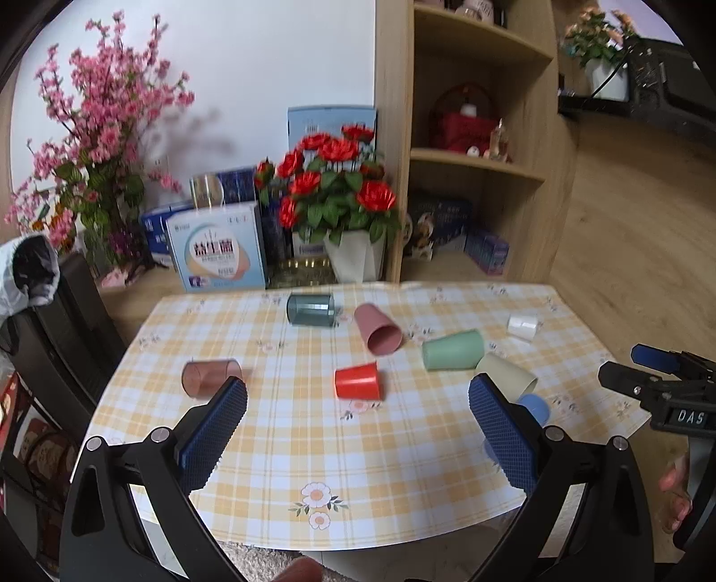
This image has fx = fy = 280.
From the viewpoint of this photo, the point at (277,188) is 626 mm away.
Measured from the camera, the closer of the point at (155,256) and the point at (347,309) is the point at (347,309).
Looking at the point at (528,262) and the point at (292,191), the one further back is the point at (528,262).
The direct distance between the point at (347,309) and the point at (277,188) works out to 346 mm.
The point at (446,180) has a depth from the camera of 907 mm.
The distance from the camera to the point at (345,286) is 717 mm.
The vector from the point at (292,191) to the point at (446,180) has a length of 643 mm.
